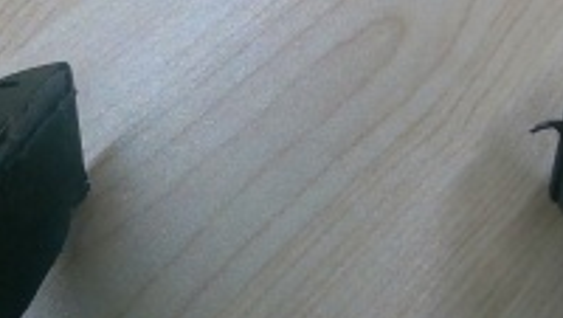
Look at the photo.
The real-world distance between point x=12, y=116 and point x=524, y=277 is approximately 78 millimeters.
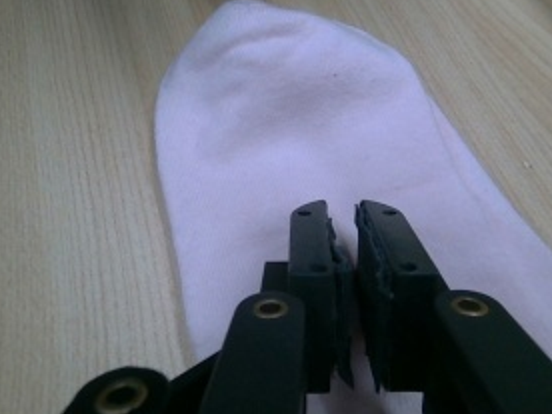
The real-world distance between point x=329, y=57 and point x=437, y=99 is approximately 41 millimeters.
